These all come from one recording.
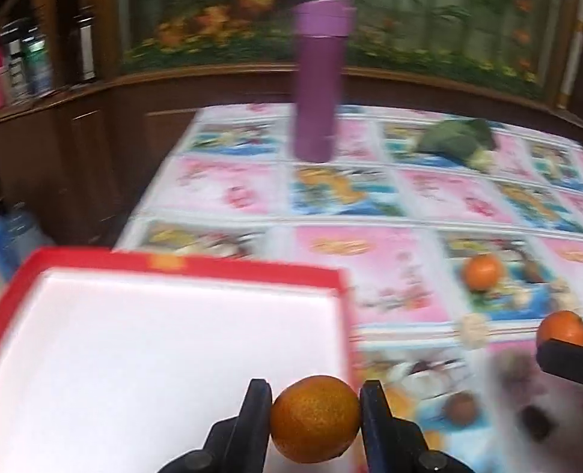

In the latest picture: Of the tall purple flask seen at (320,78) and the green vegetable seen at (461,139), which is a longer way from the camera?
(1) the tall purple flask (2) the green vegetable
(2) the green vegetable
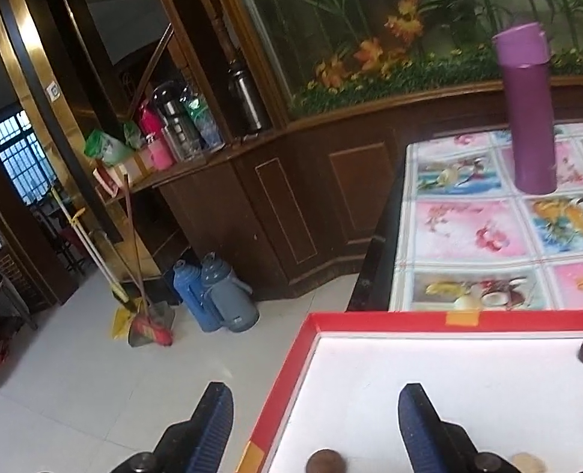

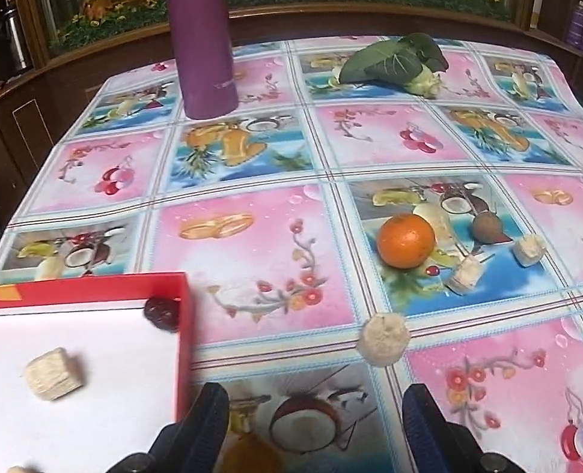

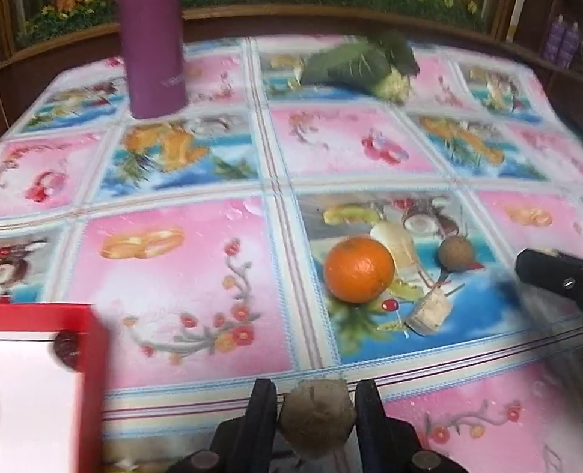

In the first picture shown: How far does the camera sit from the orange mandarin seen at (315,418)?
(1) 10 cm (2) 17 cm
(1) 10 cm
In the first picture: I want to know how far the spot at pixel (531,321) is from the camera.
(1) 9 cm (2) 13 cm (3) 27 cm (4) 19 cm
(3) 27 cm
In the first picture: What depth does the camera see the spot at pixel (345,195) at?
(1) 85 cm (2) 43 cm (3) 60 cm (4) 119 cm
(2) 43 cm
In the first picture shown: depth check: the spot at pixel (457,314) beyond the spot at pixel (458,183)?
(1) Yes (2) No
(2) No
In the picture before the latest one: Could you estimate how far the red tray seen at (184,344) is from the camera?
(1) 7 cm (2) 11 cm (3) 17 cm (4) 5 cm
(3) 17 cm
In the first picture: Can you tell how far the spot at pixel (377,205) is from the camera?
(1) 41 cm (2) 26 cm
(1) 41 cm
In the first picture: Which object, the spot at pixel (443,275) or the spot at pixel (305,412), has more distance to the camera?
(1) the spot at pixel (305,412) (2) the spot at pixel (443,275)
(2) the spot at pixel (443,275)
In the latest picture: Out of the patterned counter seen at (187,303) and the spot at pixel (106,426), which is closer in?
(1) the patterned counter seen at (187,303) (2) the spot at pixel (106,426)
(2) the spot at pixel (106,426)
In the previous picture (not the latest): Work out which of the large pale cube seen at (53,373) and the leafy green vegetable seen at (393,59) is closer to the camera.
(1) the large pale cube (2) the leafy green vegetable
(1) the large pale cube
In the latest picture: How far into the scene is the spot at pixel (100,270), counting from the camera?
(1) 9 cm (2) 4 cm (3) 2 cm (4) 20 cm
(4) 20 cm
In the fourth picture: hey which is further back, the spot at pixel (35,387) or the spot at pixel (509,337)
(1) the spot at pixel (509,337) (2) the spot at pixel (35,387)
(1) the spot at pixel (509,337)
